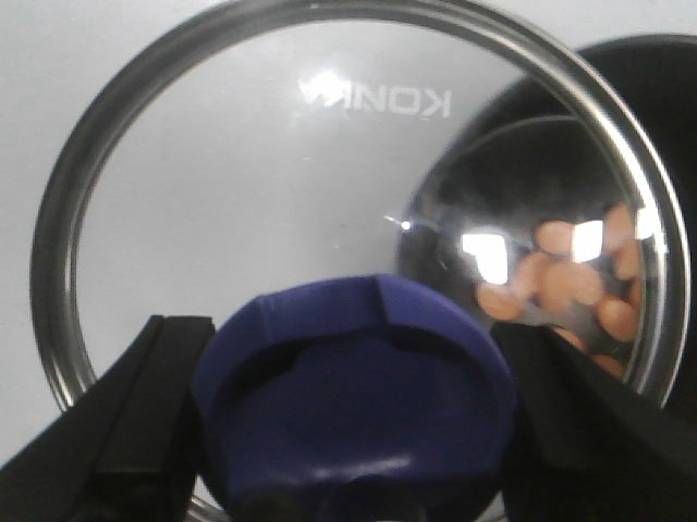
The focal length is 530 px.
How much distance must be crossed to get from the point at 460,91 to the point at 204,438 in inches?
8.96

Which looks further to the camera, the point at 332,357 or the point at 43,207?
the point at 43,207

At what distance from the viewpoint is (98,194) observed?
27.0cm

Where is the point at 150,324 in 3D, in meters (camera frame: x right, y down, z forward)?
(-0.038, 0.017, 0.102)

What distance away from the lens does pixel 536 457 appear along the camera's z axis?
8.0cm

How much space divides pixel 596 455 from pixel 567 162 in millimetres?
213

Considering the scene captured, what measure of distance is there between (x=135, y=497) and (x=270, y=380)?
24 mm

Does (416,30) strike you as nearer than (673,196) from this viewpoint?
No

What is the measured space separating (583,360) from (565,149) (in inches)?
7.76

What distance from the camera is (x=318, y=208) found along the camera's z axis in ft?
0.891

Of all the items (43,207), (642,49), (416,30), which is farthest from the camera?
(416,30)

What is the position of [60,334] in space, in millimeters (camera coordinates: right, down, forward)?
(-78, 26, 145)

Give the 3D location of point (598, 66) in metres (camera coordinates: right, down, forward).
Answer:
(0.088, -0.060, 0.190)

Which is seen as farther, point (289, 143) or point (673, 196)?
point (289, 143)

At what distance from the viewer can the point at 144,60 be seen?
0.135 metres

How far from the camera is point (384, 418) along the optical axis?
3.42 inches

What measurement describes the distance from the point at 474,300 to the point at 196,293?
140 mm

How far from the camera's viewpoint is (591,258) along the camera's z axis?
0.876ft

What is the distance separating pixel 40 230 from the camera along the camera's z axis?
0.140 m

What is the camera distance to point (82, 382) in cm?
14.7

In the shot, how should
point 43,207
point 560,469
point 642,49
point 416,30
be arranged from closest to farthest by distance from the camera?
point 560,469
point 43,207
point 642,49
point 416,30

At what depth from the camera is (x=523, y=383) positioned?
9.2 centimetres

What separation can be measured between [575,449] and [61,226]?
13.0 centimetres
